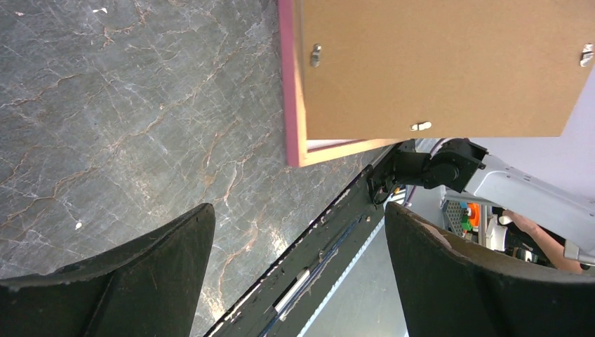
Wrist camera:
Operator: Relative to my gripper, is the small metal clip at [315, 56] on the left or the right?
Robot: Right.
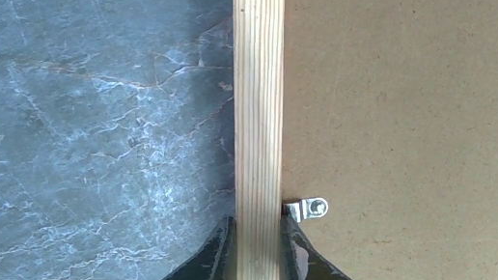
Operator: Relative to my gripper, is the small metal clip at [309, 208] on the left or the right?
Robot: Right.
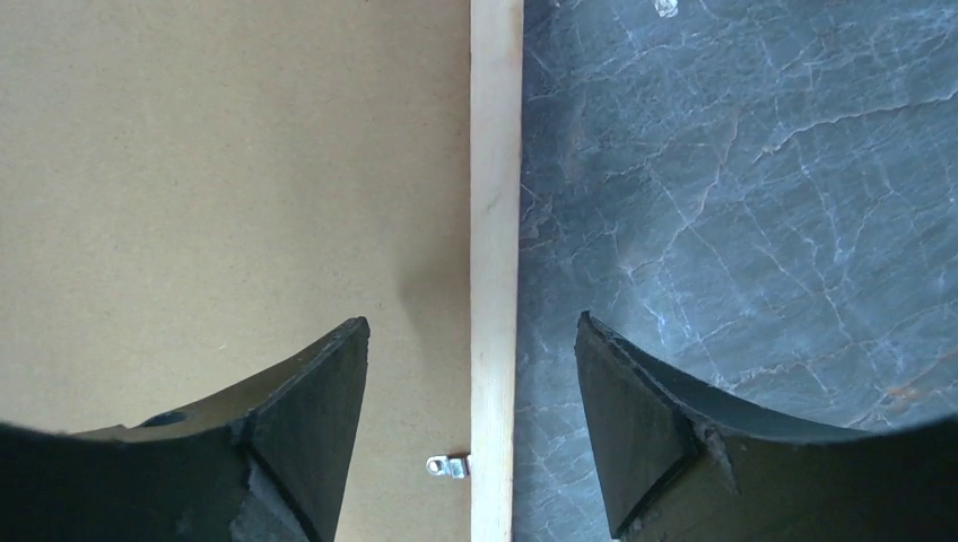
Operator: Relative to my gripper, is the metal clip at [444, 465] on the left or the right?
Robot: Left.
